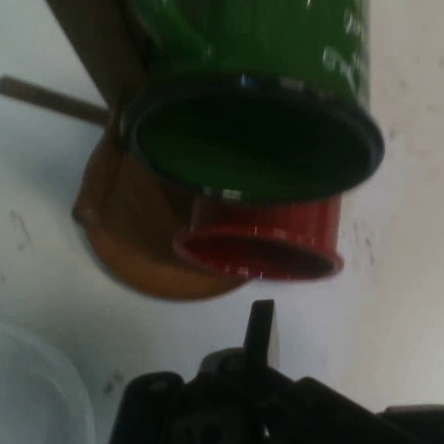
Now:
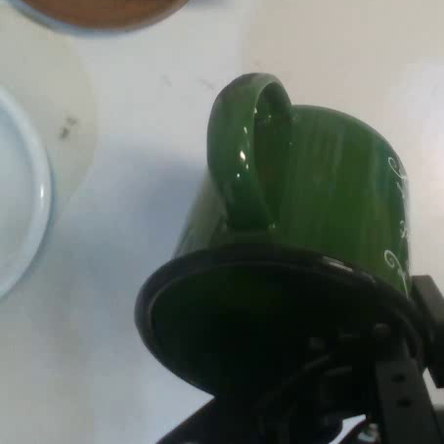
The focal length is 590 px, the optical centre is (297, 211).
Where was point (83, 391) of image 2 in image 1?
out of view
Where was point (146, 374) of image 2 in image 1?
out of view
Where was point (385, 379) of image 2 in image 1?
on the gripper
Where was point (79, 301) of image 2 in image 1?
out of view
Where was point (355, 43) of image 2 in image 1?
[382, 354]
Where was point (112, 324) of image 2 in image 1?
out of view
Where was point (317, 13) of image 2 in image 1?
[352, 321]
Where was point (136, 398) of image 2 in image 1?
out of view
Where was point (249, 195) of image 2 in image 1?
moved
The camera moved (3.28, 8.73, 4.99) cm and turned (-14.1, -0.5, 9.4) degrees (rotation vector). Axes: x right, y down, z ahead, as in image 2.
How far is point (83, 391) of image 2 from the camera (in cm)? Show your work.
In image 1: out of view, so can't triangulate
Estimated depth ~ 35.7 cm
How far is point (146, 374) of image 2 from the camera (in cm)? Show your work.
In image 1: out of view, so can't triangulate
Estimated depth ~ 35.7 cm
